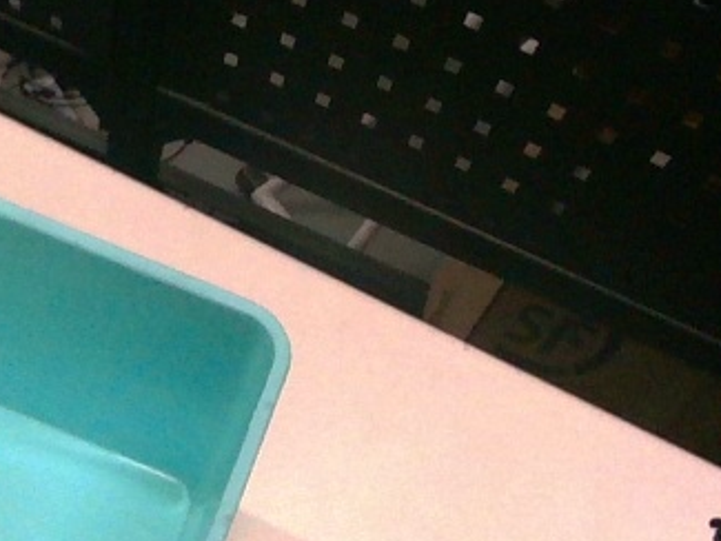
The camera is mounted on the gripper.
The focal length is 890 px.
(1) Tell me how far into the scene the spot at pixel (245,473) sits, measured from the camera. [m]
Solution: Roughly 0.182 metres from the viewpoint.
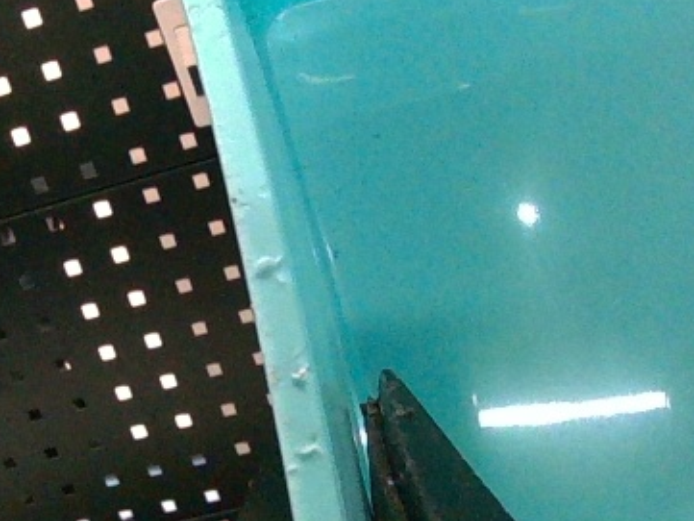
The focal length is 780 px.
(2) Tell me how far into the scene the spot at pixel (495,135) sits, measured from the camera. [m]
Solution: Roughly 0.175 metres from the viewpoint.
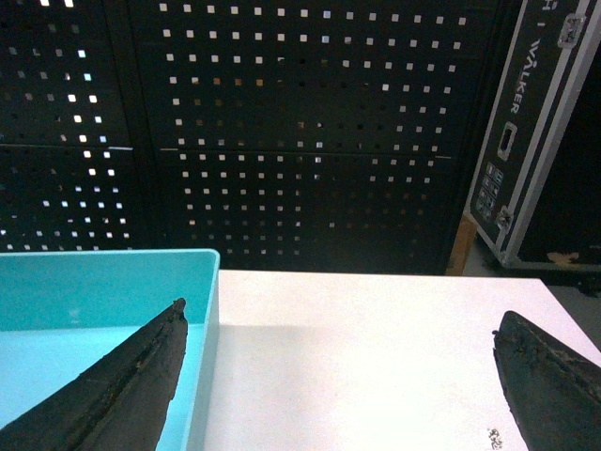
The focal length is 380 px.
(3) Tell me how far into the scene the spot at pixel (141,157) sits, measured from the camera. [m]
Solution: Roughly 0.721 metres from the viewpoint.
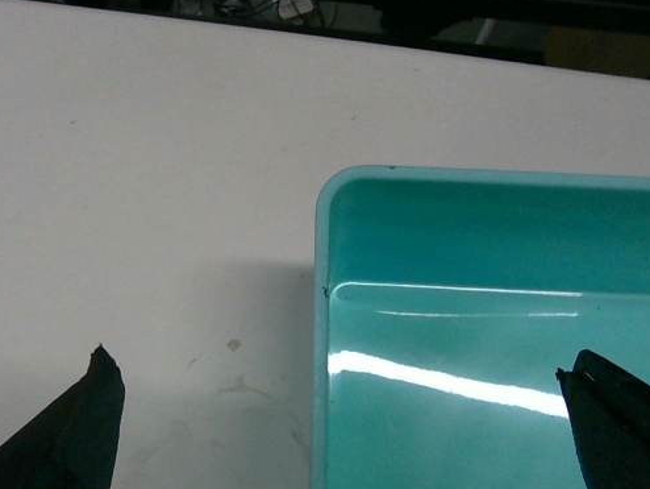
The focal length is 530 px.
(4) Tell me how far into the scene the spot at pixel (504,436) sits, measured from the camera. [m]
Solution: Roughly 0.225 metres from the viewpoint.
